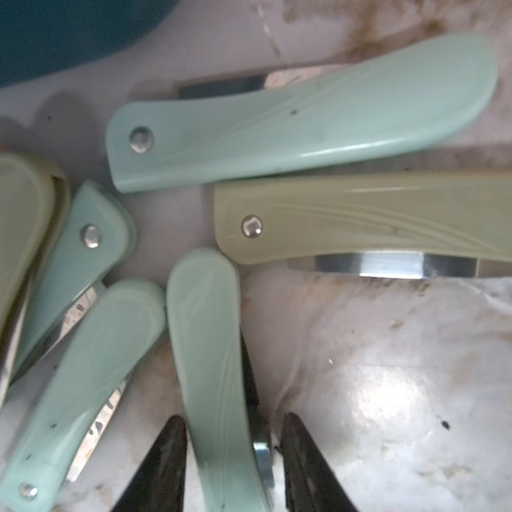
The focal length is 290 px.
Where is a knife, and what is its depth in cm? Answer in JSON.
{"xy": [384, 107], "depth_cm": 6.7}
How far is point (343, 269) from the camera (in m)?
0.078
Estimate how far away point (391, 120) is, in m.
0.067
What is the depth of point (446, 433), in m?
0.088
